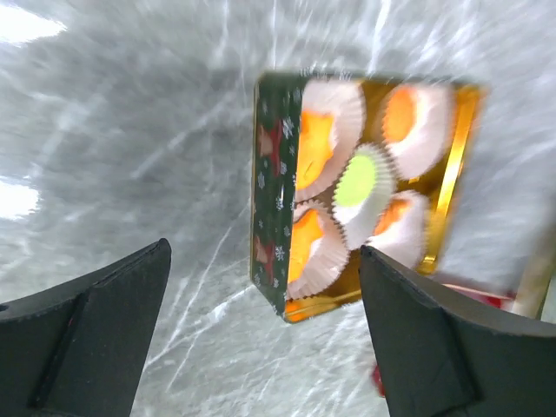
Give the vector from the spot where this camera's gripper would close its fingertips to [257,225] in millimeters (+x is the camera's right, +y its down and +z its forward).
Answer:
(-8, -7, 102)

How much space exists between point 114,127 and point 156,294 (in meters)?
0.108

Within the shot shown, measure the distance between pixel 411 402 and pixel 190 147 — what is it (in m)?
0.181

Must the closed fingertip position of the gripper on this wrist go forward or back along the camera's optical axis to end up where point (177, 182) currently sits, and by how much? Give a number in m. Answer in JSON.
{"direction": "forward", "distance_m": 0.072}

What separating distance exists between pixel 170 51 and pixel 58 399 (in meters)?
0.177

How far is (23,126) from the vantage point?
0.562 ft

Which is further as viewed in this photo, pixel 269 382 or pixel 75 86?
pixel 269 382

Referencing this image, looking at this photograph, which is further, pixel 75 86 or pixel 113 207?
pixel 113 207

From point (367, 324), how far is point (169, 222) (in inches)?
10.52

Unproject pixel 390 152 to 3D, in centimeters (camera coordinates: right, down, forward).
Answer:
(9.1, -4.7, 27.2)

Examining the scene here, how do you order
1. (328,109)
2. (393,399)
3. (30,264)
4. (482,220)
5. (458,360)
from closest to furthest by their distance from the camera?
1. (458,360)
2. (393,399)
3. (30,264)
4. (328,109)
5. (482,220)

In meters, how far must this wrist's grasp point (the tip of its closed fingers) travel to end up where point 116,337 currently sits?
0.067

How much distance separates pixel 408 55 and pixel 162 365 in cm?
32.1

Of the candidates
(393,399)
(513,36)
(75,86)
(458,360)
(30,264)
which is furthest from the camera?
(513,36)

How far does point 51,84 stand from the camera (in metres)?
0.171

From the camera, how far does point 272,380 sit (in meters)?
0.342

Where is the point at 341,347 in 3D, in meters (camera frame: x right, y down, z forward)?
(0.073, 0.153, 0.380)

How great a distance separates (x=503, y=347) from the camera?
0.055m

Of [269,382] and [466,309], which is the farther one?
[269,382]

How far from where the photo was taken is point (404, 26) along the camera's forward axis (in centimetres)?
26.5

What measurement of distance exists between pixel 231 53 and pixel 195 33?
24mm

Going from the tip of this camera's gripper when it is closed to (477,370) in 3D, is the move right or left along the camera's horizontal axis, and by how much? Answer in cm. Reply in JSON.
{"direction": "right", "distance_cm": 4.3}

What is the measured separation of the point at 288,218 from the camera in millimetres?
212

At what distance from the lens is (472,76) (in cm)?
32.4

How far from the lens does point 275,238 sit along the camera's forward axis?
0.228 m

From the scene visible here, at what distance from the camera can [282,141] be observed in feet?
0.663

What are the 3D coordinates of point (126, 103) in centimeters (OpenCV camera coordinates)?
(-8.5, -6.0, 19.0)
